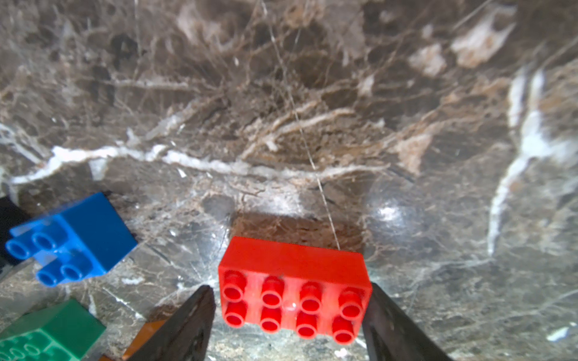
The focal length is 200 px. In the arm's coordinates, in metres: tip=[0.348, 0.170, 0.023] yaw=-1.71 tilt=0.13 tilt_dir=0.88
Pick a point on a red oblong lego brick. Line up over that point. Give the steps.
Red oblong lego brick: pixel (324, 279)
Where the gripper would land: (289, 294)
Offset right in the image ~ 0.015 m
Offset up in the image ~ 0.017 m
Image right, in the arm's axes = (cos(yaw), sin(yaw)) = (cos(-1.71), sin(-1.71)) = (-0.139, -0.990)
Image up, in the arm's axes = (-sin(yaw), cos(yaw)) = (0.990, -0.139)
Move = offset right * image right + offset up * image up = 0.015 * (-0.139, -0.990) + 0.017 * (0.990, -0.139) = (0.015, -0.017) m
New position = tip + move = (0.348, 0.170) + (0.015, -0.017) = (0.363, 0.153) m
Distance to move = sqrt(0.015**2 + (-0.017)**2) = 0.023 m
Lined up before the move (within 0.02 m)? 0.023 >= 0.02, so no
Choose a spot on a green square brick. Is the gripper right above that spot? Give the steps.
Green square brick: pixel (55, 334)
Where the gripper would land: (289, 294)
Offset right in the image ~ -0.146 m
Offset up in the image ~ -0.048 m
Image right, in the arm's axes = (cos(yaw), sin(yaw)) = (cos(-1.71), sin(-1.71)) = (-0.139, -0.990)
Image up, in the arm's axes = (-sin(yaw), cos(yaw)) = (0.990, -0.139)
Move = offset right * image right + offset up * image up = -0.146 * (-0.139, -0.990) + (-0.048) * (0.990, -0.139) = (-0.027, 0.151) m
New position = tip + move = (0.348, 0.170) + (-0.027, 0.151) = (0.321, 0.321) m
Distance to move = sqrt((-0.027)**2 + 0.151**2) = 0.153 m
Lined up (within 0.02 m)? 0.153 >= 0.02, so no
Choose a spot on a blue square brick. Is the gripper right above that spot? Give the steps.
Blue square brick: pixel (77, 241)
Where the gripper would land: (289, 294)
Offset right in the image ~ -0.093 m
Offset up in the image ~ 0.026 m
Image right, in the arm's axes = (cos(yaw), sin(yaw)) = (cos(-1.71), sin(-1.71)) = (-0.139, -0.990)
Image up, in the arm's axes = (-sin(yaw), cos(yaw)) = (0.990, -0.139)
Move = offset right * image right + offset up * image up = -0.093 * (-0.139, -0.990) + 0.026 * (0.990, -0.139) = (0.039, 0.088) m
New position = tip + move = (0.348, 0.170) + (0.039, 0.088) = (0.387, 0.258) m
Distance to move = sqrt(0.039**2 + 0.088**2) = 0.096 m
Lined up (within 0.02 m)? 0.096 >= 0.02, so no
